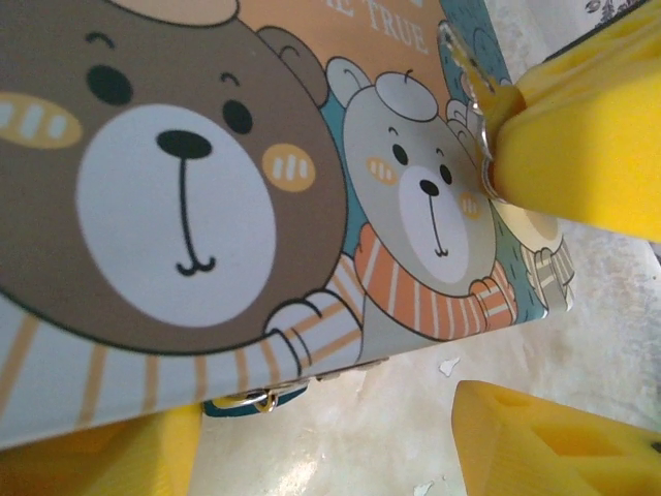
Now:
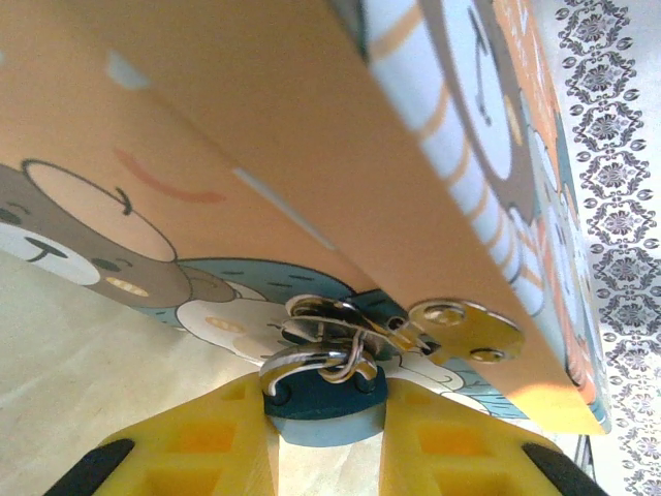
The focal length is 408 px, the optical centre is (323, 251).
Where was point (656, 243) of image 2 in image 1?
out of view
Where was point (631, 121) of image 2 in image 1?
out of view
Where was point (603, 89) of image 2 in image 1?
out of view
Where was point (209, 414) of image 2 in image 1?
moved
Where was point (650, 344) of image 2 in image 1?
out of view
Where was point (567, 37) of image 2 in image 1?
out of view
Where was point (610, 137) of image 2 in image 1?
out of view
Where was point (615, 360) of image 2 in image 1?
out of view
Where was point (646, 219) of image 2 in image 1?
out of view
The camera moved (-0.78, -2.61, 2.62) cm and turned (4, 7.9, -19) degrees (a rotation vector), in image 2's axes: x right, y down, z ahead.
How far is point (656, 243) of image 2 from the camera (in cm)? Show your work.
Same point in image 1: out of view, so can't triangulate
Estimated depth ≈ 48.5 cm
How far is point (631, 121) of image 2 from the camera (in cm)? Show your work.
Same point in image 1: out of view, so can't triangulate
Estimated depth ≈ 47.9 cm
